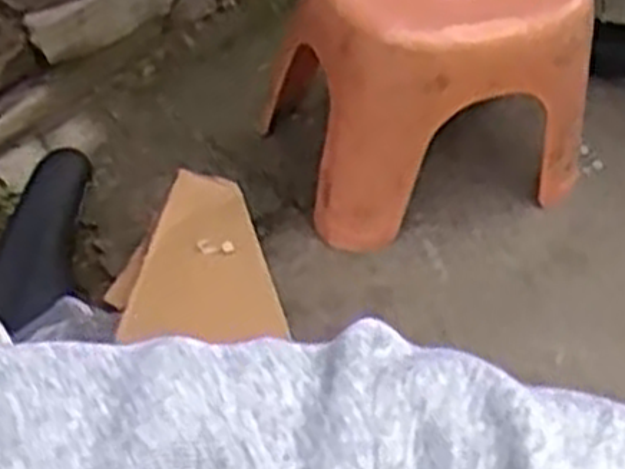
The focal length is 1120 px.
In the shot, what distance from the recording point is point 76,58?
130.6 centimetres

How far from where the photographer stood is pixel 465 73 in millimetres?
1098

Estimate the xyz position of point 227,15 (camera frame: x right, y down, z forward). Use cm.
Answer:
(-11.1, -28.6, 149.4)

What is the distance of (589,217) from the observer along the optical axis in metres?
1.276

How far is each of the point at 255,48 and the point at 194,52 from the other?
10.4cm

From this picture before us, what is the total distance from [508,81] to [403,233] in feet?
0.668

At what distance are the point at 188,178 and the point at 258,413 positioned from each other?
853mm

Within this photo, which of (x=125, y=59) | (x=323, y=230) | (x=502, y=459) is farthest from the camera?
(x=125, y=59)

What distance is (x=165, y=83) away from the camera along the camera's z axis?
4.728 feet

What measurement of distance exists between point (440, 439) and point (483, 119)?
1.088 m

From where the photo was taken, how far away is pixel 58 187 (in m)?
1.105

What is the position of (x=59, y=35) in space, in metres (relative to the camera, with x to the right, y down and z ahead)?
(-0.285, -0.223, 1.285)

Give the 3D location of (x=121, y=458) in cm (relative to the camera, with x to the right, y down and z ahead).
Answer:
(-4.0, 4.7, 23.3)

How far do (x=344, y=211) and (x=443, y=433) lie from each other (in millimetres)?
946

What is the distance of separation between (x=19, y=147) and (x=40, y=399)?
1.086 m

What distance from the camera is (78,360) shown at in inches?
10.40

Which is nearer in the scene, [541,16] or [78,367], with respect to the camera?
[78,367]

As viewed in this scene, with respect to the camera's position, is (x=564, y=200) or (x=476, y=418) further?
(x=564, y=200)

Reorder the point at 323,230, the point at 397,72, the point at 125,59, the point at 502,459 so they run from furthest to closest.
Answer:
the point at 125,59, the point at 323,230, the point at 397,72, the point at 502,459

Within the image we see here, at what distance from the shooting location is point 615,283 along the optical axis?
122.8 centimetres

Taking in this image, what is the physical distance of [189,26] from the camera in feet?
4.673

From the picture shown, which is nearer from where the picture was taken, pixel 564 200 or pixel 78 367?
pixel 78 367

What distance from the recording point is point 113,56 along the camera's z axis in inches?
53.00
